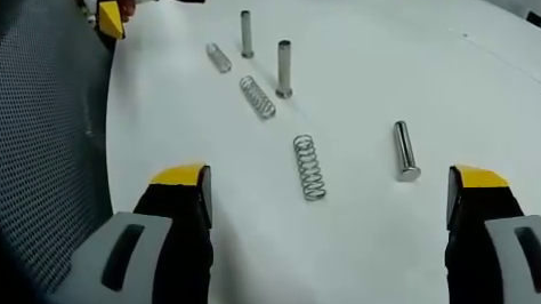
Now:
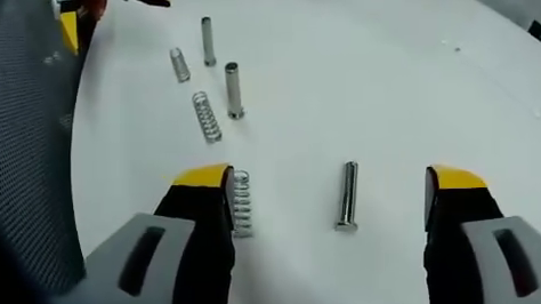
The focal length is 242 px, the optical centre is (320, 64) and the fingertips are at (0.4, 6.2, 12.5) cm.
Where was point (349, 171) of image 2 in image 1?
[400, 128]
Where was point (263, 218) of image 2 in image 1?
[332, 177]
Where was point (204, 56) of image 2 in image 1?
[242, 49]
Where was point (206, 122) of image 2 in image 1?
[257, 103]
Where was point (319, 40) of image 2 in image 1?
[343, 32]
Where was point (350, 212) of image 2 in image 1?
[412, 159]
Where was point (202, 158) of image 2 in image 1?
[256, 133]
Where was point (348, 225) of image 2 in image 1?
[413, 170]
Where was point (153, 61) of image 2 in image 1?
[188, 57]
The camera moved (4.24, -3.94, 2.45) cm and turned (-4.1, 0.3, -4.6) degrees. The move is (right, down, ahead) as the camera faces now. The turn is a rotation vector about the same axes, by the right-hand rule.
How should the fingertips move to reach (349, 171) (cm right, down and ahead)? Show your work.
Same point in image 1: (400, 128)
Lens distortion: too large to triangulate
Depth by eye: about 18.5 cm
Right of the camera: about 2.4 cm
Down from the camera: about 8.8 cm
Offset = (right, down, depth) - fingertips = (2.4, 8.8, 18.5) - (0.4, 6.2, 12.5) = (2.0, 2.6, 6.0) cm
Between the fingers? no
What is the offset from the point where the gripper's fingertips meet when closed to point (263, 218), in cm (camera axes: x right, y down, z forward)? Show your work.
Same point in image 1: (332, 177)
Lens distortion: too large to triangulate
Depth by eye: about 14.6 cm
Right of the camera: about -4.1 cm
Down from the camera: about 11.2 cm
Offset = (right, down, depth) - fingertips = (-4.1, 11.2, 14.6) - (0.4, 6.2, 12.5) = (-4.5, 5.0, 2.1) cm
Between the fingers? no
